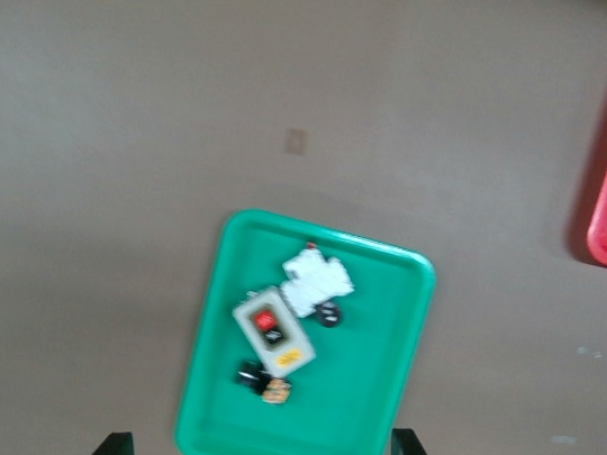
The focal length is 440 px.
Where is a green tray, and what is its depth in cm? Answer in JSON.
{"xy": [379, 382], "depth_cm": 56.9}
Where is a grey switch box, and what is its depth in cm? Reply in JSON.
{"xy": [273, 330], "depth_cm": 50.9}
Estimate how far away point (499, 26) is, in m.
0.51
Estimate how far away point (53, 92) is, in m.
0.51
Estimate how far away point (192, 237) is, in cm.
54.3
